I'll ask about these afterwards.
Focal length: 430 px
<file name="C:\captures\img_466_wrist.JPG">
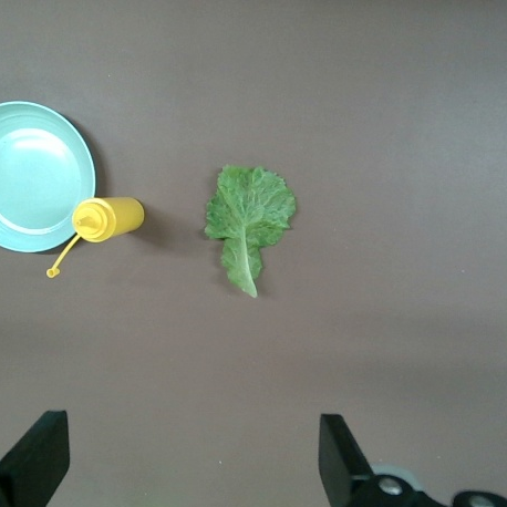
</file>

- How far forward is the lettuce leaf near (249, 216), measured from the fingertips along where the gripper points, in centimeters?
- 41.7 centimetres forward.
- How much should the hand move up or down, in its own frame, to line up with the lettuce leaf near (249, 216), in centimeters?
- I'd say 8.0 centimetres up.
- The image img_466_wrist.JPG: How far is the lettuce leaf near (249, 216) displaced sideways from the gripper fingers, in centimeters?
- Probably 4.5 centimetres right.
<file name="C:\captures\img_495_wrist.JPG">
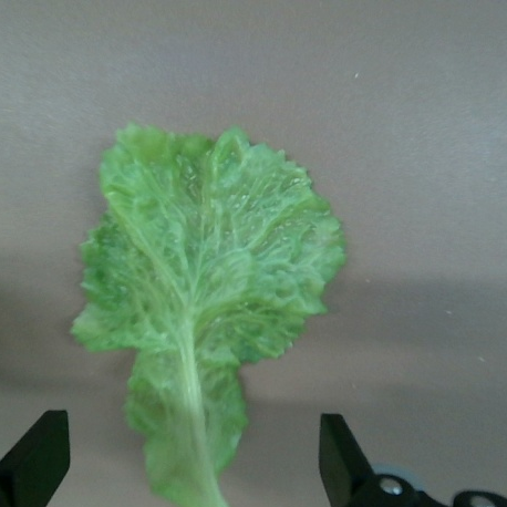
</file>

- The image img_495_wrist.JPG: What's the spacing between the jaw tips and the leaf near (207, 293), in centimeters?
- Around 5.3 centimetres to the leaf near (207, 293).
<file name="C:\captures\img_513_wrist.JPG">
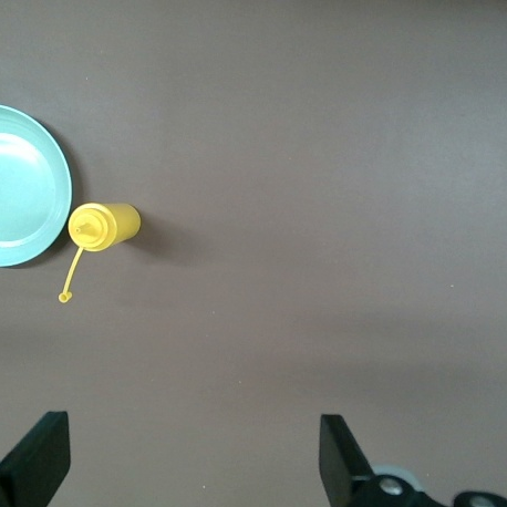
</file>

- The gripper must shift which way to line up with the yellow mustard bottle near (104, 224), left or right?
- Left, no doubt.
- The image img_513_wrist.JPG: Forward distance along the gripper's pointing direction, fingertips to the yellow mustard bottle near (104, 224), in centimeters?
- The yellow mustard bottle near (104, 224) is 26.3 centimetres ahead.
